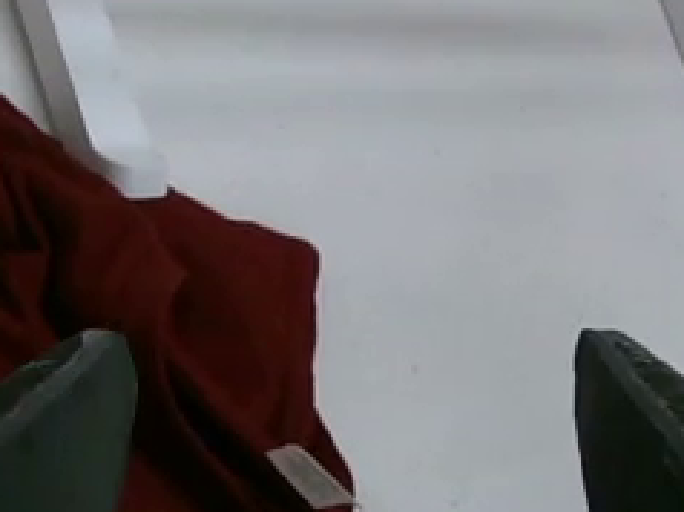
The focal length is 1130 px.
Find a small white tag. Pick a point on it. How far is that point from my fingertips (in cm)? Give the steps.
Where the fingertips would meet: pixel (346, 349), depth ≈ 14.9 cm
Small white tag: pixel (303, 470), depth ≈ 39.6 cm
Forward = object depth - fingertip depth = 39.6 - 14.9 = 24.7 cm
Right of the fingertips ≈ -2.5 cm
Down from the fingertips ≈ 6.9 cm
Straight-line distance = √(forward² + right² + down²) = √(24.7² + (-2.5)² + 6.9²) = 25.8 cm
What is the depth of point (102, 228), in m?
0.40
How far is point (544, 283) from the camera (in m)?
0.61
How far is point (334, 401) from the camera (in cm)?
49.1
